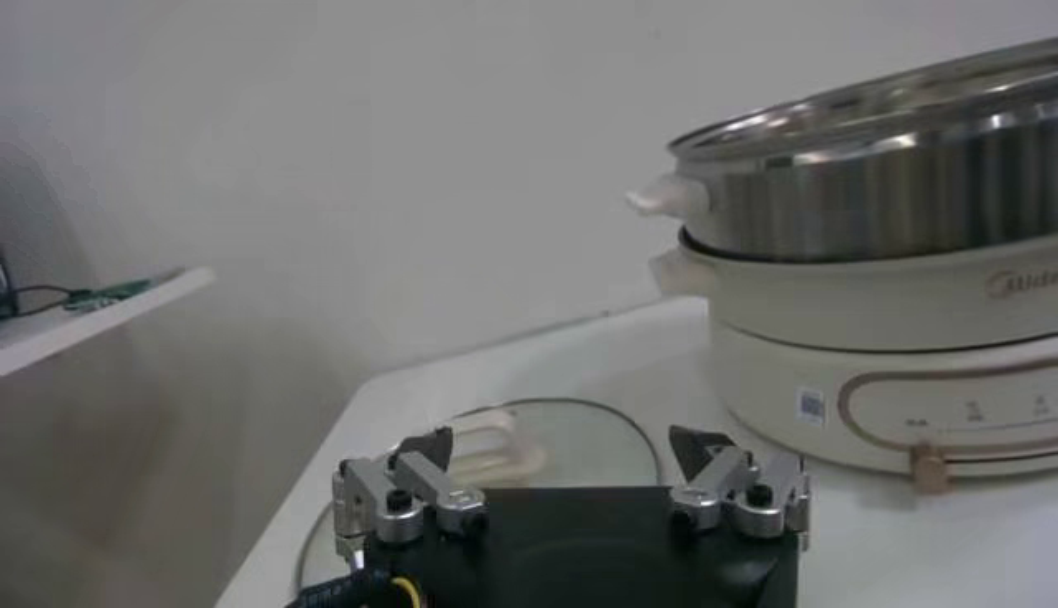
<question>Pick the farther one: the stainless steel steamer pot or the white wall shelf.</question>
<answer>the white wall shelf</answer>
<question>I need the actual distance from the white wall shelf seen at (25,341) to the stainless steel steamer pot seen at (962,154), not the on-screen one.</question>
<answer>61.7 centimeters</answer>
